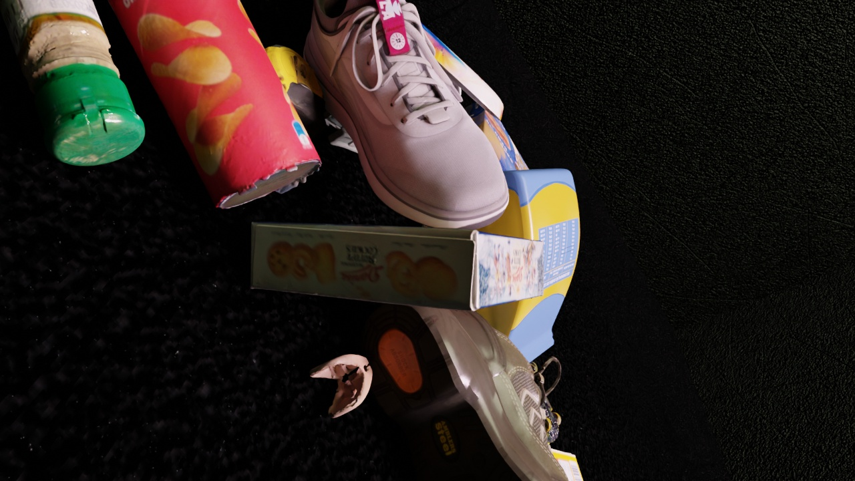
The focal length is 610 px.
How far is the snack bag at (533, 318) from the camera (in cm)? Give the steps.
Opposite edges: (532, 169), (529, 361)
Physical span ~ 20.5 cm
Span in the image = sqrt((532 - 529)**2 + (361 - 169)**2) = 192 px
Depth = focal length * physical span / span in the image = 610 * 20.5 / 192 = 65.1 cm
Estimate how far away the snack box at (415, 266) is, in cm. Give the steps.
Opposite edges: (251, 253), (543, 275)
Physical span ~ 18.8 cm
Span in the image = sqrt((543 - 251)**2 + (275 - 253)**2) = 293 px
Depth = focal length * physical span / span in the image = 610 * 18.8 / 293 = 39.1 cm
